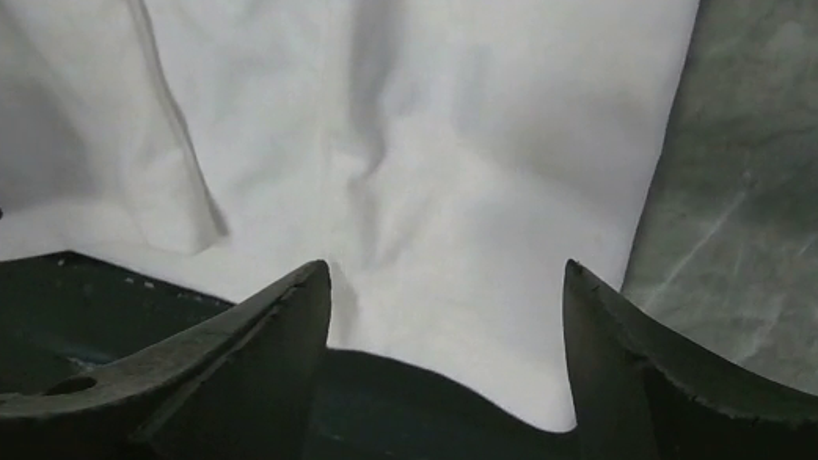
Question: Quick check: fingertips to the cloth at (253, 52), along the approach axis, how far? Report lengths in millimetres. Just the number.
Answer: 88

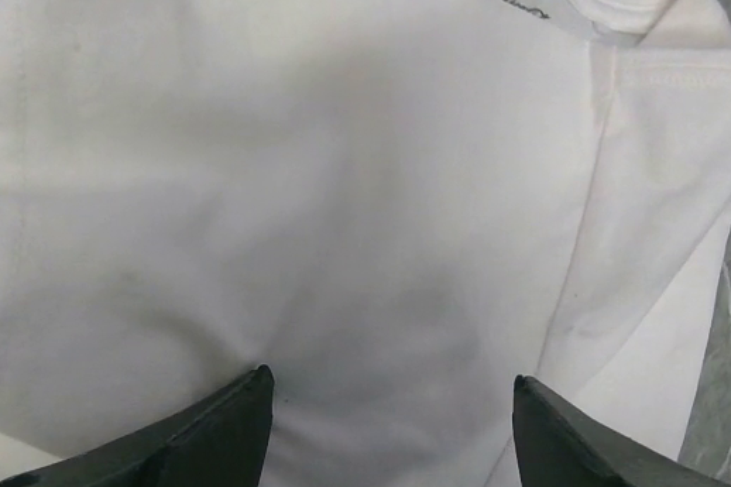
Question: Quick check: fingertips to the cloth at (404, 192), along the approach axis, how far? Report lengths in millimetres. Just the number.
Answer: 54

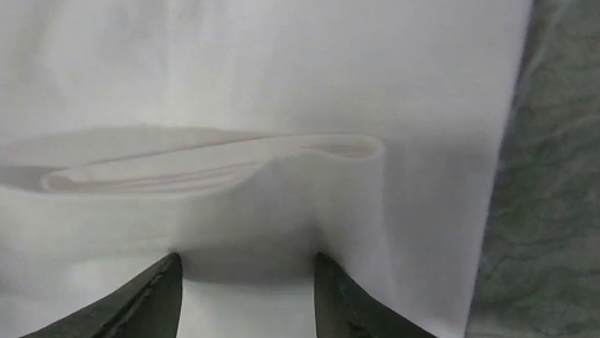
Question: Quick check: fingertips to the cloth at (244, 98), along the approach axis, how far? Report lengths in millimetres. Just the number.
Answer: 30

